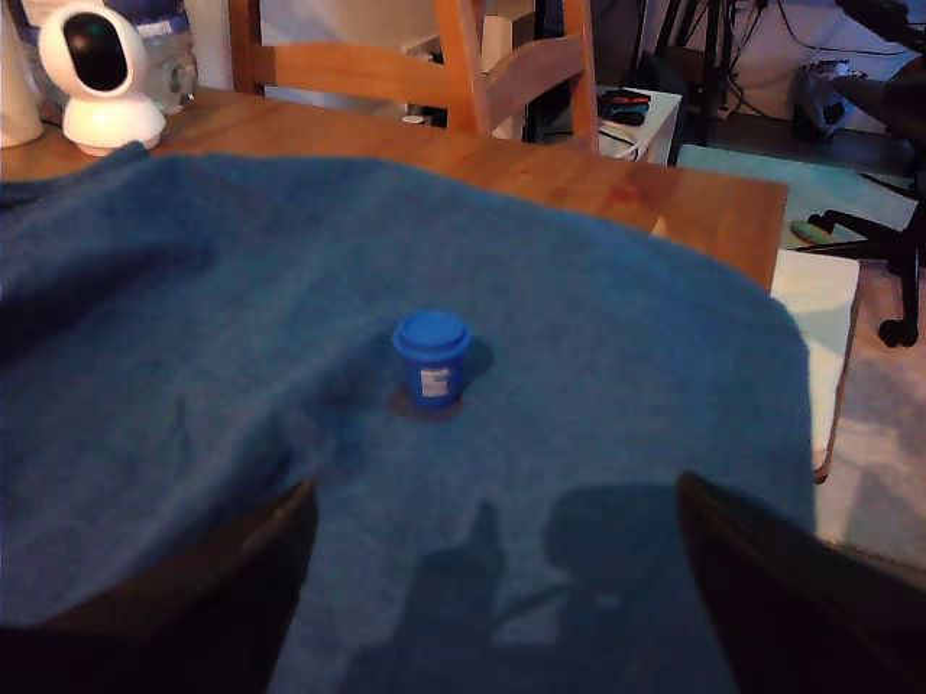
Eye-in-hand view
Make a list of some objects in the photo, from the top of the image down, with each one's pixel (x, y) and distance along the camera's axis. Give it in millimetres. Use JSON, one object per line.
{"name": "white security camera", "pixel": [93, 54], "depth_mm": 533}
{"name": "wooden chair", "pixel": [475, 101], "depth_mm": 684}
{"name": "white side table", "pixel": [654, 138], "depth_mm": 1654}
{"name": "white side table", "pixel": [819, 291], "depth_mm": 860}
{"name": "blue cloth", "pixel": [185, 343], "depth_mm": 347}
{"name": "blue plastic container", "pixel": [433, 344], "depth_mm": 292}

